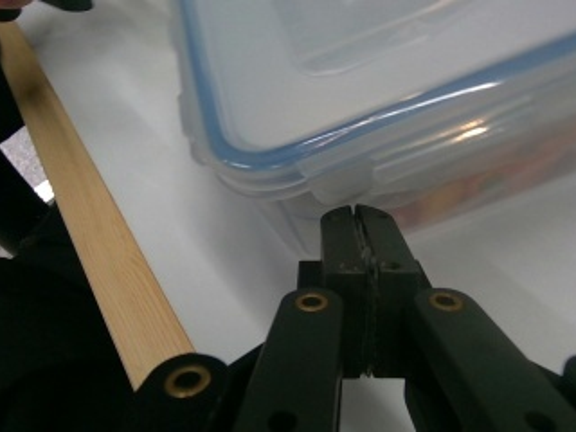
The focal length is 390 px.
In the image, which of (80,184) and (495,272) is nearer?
(495,272)

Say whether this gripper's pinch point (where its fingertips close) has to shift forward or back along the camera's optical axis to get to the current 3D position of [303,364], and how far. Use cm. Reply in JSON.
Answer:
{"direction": "back", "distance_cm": 5.4}

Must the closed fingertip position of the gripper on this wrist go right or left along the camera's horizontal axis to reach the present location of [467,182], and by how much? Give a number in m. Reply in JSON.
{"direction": "right", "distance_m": 0.045}

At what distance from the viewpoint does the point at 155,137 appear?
0.673 feet

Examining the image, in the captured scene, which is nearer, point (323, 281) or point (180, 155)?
point (323, 281)

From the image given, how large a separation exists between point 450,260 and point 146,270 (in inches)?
4.72

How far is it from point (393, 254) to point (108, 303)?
5.04 inches

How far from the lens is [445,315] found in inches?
2.55

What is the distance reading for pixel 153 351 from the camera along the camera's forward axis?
0.148 m

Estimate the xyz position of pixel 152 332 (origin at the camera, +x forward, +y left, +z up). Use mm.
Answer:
(152, 51, -44)

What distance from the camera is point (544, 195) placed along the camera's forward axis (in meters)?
0.134

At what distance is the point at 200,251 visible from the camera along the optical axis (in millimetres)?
165

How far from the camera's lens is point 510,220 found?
0.134 m

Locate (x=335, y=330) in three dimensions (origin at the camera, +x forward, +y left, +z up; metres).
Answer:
(0.064, -0.008, -0.019)

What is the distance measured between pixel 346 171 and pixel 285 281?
5.3 cm

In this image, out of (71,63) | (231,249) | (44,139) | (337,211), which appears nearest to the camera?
(337,211)

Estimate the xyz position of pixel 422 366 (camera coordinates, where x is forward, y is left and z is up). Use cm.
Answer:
(6.8, -2.4, -2.7)

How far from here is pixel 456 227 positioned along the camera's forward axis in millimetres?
142

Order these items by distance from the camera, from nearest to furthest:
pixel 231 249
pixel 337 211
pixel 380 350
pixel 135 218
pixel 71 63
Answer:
pixel 380 350 < pixel 337 211 < pixel 231 249 < pixel 135 218 < pixel 71 63

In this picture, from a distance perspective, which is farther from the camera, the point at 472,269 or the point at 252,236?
the point at 252,236

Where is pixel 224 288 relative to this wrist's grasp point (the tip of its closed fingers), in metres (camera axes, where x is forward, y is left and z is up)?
(0.036, 0.041, -0.021)

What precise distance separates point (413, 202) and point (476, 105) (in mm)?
48

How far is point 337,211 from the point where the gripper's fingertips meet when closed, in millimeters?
9

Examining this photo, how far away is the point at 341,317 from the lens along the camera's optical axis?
0.067 m

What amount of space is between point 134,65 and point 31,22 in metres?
0.125

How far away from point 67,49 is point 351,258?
0.272m

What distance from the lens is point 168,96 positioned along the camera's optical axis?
0.219m
